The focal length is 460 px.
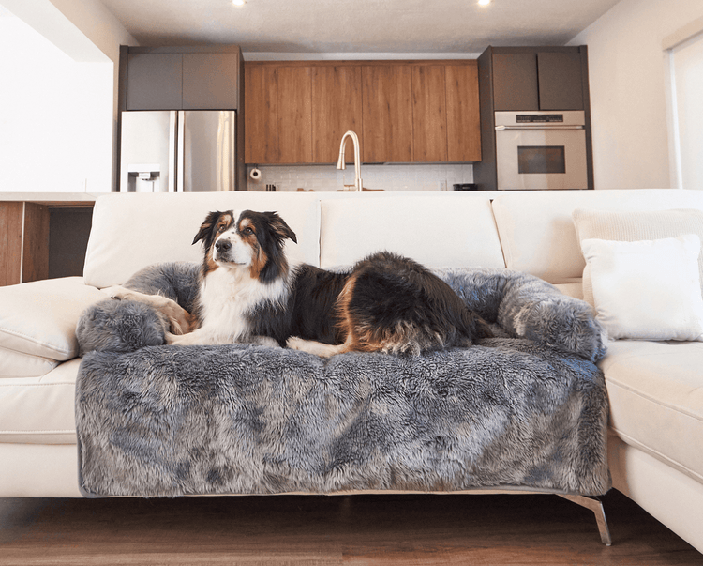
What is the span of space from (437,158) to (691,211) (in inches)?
139

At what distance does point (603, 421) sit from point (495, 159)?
4.03 metres

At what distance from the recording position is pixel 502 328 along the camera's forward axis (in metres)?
1.51

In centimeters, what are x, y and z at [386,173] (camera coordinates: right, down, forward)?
(40, -125, 529)

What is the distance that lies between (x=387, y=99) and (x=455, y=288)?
154 inches

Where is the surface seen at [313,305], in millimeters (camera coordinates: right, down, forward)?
(-120, 71, 1464)

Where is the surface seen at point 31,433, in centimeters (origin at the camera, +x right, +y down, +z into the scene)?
(-76, 35, 110)

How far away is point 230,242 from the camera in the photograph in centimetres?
133

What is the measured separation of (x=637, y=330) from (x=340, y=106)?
422cm

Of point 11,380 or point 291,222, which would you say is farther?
point 291,222

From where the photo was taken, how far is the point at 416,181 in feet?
17.5

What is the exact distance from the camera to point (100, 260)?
1.79 m

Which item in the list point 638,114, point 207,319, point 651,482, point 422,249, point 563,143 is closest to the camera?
point 651,482

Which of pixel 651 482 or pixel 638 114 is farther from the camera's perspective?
pixel 638 114

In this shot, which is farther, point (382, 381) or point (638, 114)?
point (638, 114)

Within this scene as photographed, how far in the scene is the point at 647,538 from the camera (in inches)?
45.1

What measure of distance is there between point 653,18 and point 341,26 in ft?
8.84

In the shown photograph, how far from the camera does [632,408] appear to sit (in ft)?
3.37

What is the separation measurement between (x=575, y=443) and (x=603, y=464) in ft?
0.26

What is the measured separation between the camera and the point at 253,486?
1.08 metres

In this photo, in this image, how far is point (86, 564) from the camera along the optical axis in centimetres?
105

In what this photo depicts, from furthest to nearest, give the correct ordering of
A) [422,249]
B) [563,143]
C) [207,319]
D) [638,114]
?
[563,143] > [638,114] > [422,249] > [207,319]

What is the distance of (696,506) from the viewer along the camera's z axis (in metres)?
0.89
